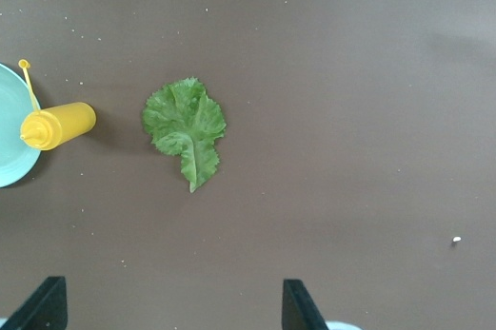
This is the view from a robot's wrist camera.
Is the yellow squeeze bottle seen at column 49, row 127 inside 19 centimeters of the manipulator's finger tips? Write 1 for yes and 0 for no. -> 0
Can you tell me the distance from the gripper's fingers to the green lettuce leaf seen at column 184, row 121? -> 40.4 centimeters.
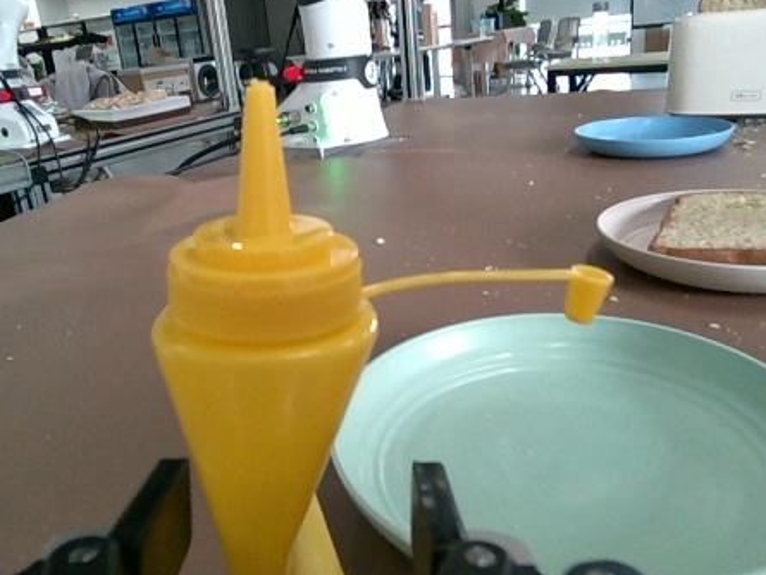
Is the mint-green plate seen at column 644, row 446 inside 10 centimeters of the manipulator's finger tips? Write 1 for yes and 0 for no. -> 0
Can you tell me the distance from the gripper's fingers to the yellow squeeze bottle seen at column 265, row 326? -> 6.4 centimeters.
